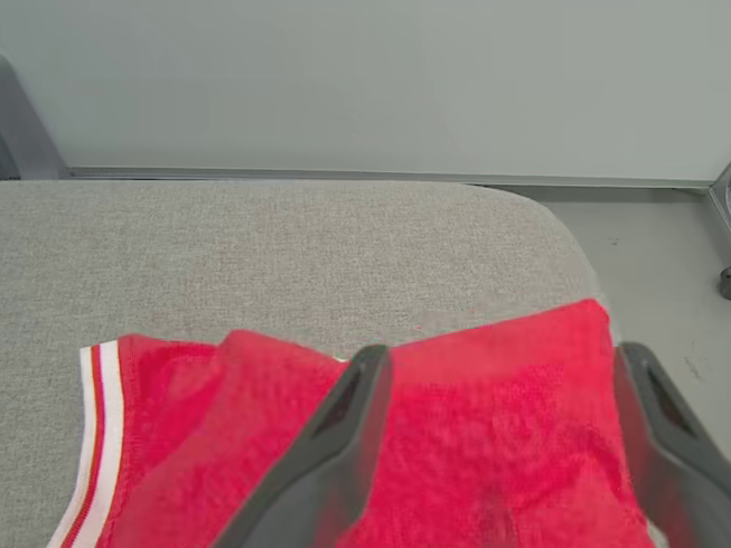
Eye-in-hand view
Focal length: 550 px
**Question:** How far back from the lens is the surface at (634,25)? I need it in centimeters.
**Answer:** 54.2

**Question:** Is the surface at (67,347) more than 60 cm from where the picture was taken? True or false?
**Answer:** false

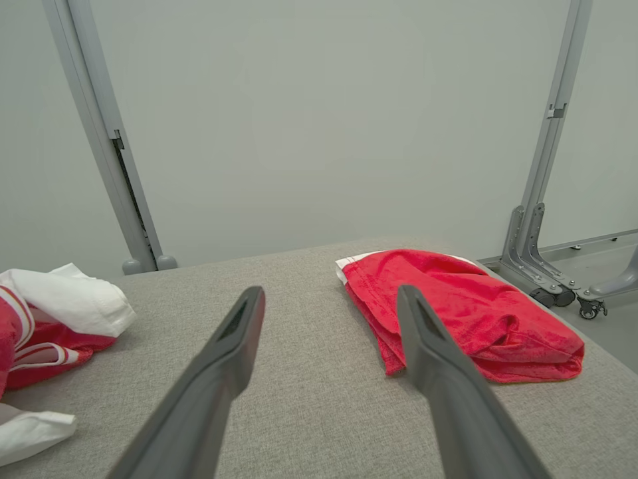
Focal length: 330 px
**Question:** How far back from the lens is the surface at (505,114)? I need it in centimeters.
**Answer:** 75.2

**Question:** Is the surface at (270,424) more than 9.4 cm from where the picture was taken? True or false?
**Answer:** true

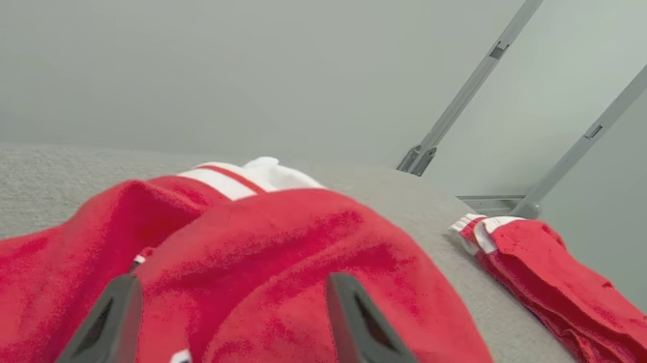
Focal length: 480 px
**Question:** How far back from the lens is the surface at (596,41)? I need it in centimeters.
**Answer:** 130.9

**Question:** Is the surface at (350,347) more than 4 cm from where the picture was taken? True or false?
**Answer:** true

